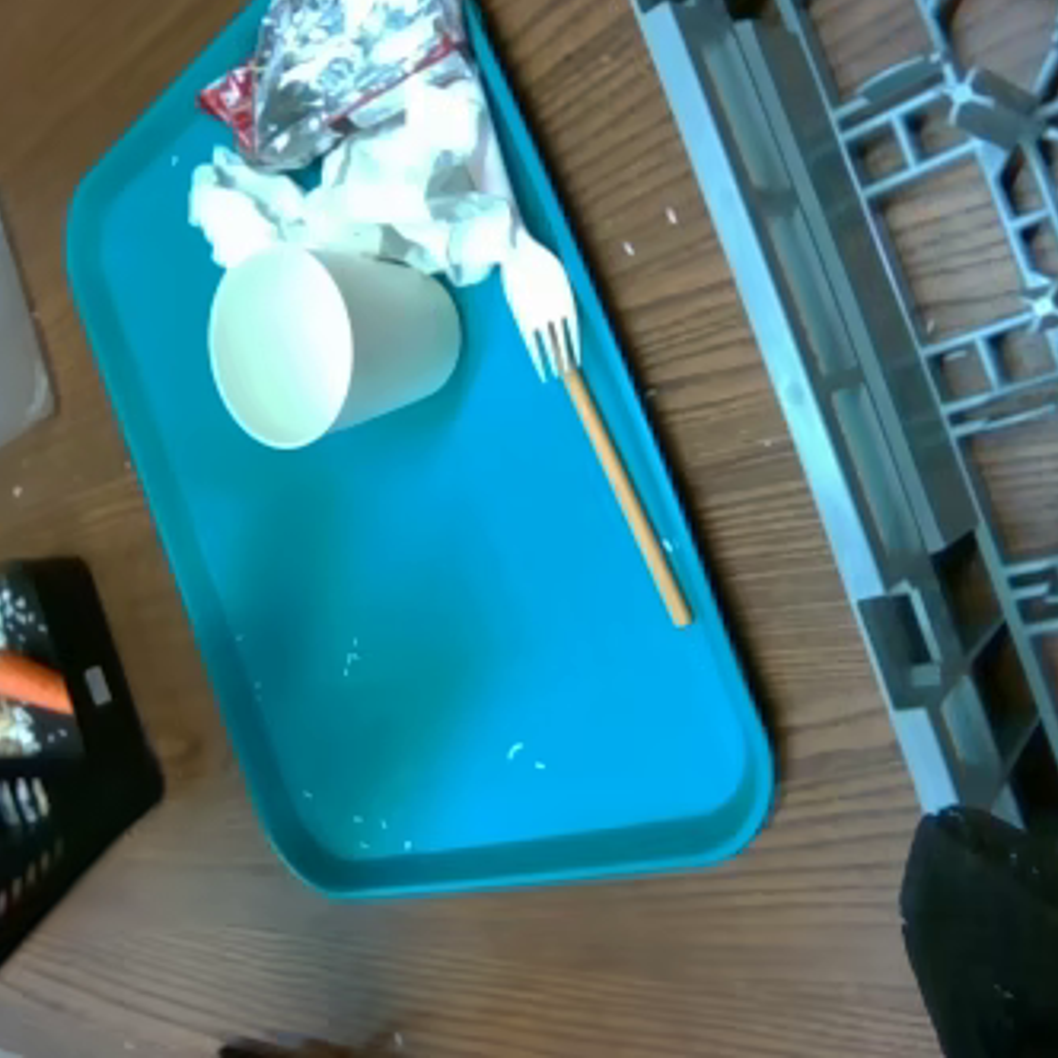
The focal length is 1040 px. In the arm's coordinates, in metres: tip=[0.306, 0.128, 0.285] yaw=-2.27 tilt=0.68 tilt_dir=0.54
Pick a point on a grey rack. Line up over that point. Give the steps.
Grey rack: pixel (900, 438)
Where the gripper would land: (989, 438)
Gap right in the picture ≈ -0.014 m
Gap up in the picture ≈ 0.005 m
Picture right, in the arm's axes = (cos(yaw), sin(yaw)) = (cos(-2.27), sin(-2.27)) = (-0.644, -0.765)
Picture up, in the arm's axes = (-sin(yaw), cos(yaw)) = (0.765, -0.644)
Move = gap right · picture right + gap up · picture up = -0.014 · (-0.644, -0.765) + 0.005 · (0.765, -0.644) = (0.013, 0.007) m
Target = tip + move = (0.306, 0.128) + (0.013, 0.007) = (0.319, 0.135) m
Distance to move = √(0.013² + 0.007²) = 0.015 m
Lined up before the move (within 0.02 m)? 0.015 < 0.02, so yes
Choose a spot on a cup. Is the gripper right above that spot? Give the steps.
Cup: pixel (336, 323)
Where the gripper would land: (989, 438)
Gap right in the picture ≈ -0.198 m
Gap up in the picture ≈ 0.029 m
Picture right, in the arm's axes = (cos(yaw), sin(yaw)) = (cos(-2.27), sin(-2.27)) = (-0.644, -0.765)
Picture up, in the arm's axes = (-sin(yaw), cos(yaw)) = (0.765, -0.644)
Move = gap right · picture right + gap up · picture up = -0.198 · (-0.644, -0.765) + 0.029 · (0.765, -0.644) = (0.150, 0.133) m
Target = tip + move = (0.306, 0.128) + (0.150, 0.133) = (0.456, 0.261) m
Distance to move = √(0.150² + 0.133²) = 0.200 m
Lined up (within 0.02 m)? 0.200 ≥ 0.02, so no
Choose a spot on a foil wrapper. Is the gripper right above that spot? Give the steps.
Foil wrapper: pixel (361, 23)
Where the gripper would land: (989, 438)
Gap right in the picture ≈ -0.231 m
Gap up in the picture ≈ 0.141 m
Picture right, in the arm's axes = (cos(yaw), sin(yaw)) = (cos(-2.27), sin(-2.27)) = (-0.644, -0.765)
Picture up, in the arm's axes = (-sin(yaw), cos(yaw)) = (0.765, -0.644)
Move = gap right · picture right + gap up · picture up = -0.231 · (-0.644, -0.765) + 0.141 · (0.765, -0.644) = (0.257, 0.086) m
Target = tip + move = (0.306, 0.128) + (0.257, 0.086) = (0.563, 0.214) m
Distance to move = √(0.257² + 0.086²) = 0.271 m
Lined up (within 0.02 m)? 0.271 ≥ 0.02, so no
